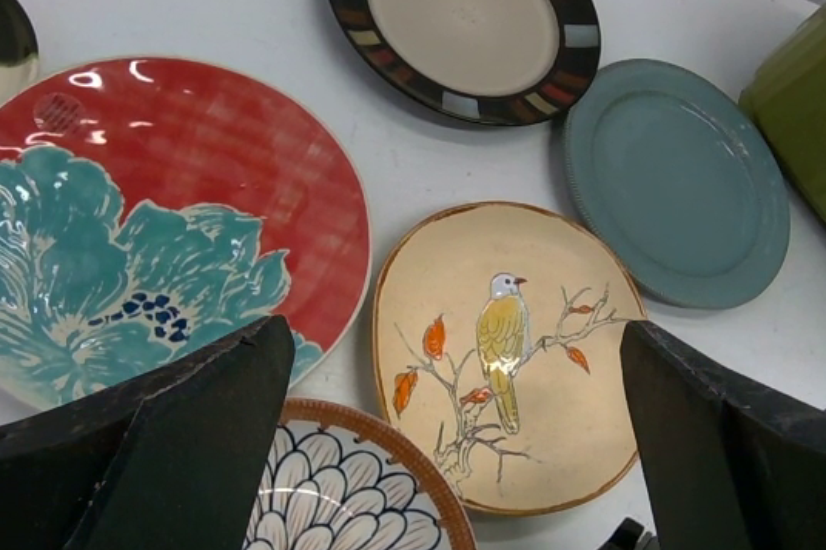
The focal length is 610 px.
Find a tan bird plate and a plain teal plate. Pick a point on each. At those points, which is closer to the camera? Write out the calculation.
Tan bird plate: at (503, 305), depth: about 39.9 cm
Plain teal plate: at (677, 182), depth: about 49.5 cm
Depths: 39.9 < 49.5
Closer to the camera: tan bird plate
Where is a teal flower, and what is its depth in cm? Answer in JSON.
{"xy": [105, 298], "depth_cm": 31.3}
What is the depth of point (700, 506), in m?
0.097
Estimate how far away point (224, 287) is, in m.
0.338
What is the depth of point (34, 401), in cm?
27.6
